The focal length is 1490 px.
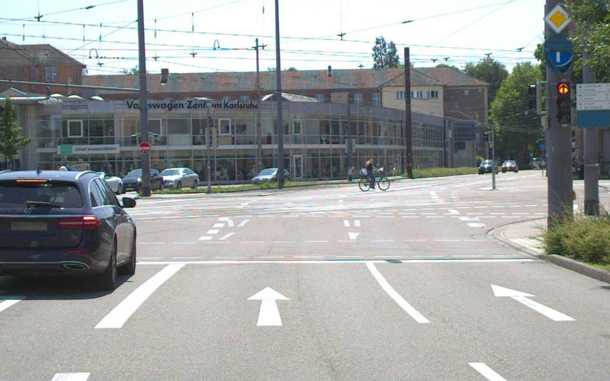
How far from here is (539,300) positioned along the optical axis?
1754 centimetres

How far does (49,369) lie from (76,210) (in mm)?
6696

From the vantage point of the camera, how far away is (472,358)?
12054 mm

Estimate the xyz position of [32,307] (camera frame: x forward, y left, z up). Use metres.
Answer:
(16.47, 3.00, -1.28)

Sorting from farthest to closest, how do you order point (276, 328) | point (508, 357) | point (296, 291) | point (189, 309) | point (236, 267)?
1. point (236, 267)
2. point (296, 291)
3. point (189, 309)
4. point (276, 328)
5. point (508, 357)

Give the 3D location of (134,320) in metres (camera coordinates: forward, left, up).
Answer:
(15.05, 1.72, -1.30)

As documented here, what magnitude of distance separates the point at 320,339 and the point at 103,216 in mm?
5369

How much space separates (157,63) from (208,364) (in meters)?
64.8

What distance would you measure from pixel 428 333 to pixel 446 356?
179 cm

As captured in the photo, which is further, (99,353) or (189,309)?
(189,309)

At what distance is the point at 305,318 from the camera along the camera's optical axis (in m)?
15.3

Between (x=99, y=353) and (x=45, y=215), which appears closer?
(x=99, y=353)

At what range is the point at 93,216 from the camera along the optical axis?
17680 mm

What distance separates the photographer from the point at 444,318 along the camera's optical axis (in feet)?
50.1

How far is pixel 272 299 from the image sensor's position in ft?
57.6

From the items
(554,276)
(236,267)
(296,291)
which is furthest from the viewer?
(236,267)

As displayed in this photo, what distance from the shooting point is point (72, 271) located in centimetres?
1767

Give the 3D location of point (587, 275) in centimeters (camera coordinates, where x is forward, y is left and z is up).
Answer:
(2138, -406, -122)

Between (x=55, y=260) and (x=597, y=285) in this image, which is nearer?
(x=55, y=260)

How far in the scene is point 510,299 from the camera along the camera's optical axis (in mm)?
17584

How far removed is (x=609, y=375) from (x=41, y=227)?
28.3ft

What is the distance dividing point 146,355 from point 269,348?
43.5 inches

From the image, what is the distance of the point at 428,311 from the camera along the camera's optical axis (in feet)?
52.3
